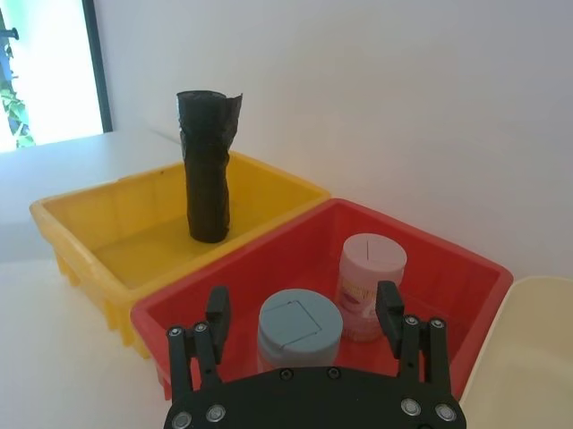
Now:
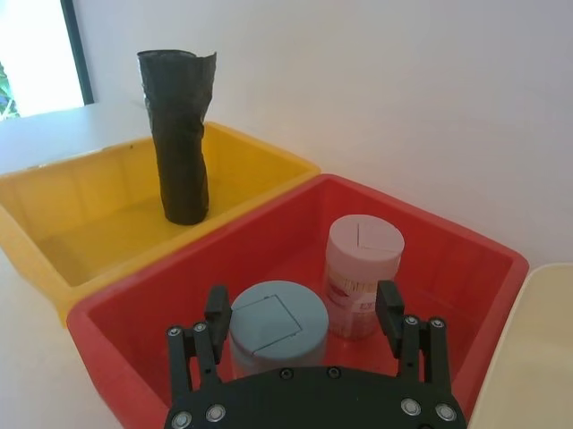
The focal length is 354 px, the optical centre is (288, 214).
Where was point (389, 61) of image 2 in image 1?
[390, 101]
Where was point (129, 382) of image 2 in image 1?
hidden
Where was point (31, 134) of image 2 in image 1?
[61, 159]
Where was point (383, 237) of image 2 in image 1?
[388, 252]
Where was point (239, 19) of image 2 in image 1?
[256, 60]
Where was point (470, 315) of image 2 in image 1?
[465, 323]
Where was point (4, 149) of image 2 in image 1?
[37, 173]
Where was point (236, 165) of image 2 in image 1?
[253, 190]
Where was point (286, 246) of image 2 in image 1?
[302, 261]
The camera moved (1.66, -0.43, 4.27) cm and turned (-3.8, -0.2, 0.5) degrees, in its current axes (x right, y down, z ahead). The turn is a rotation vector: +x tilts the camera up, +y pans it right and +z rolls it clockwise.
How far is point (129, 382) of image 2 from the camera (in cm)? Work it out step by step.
In image 1: hidden, so can't triangulate
Depth by eye ≈ 15.5 cm
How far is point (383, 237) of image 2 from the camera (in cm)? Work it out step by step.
In image 1: (388, 252)
Lens distortion: small
Without the rotation = (388, 252) rotated by (3.8, 0.2, -0.5) degrees = (389, 228)
Parallax in y = 228 − 237 = -9 px, too small to triangulate
Depth by eye ≈ 23.2 cm
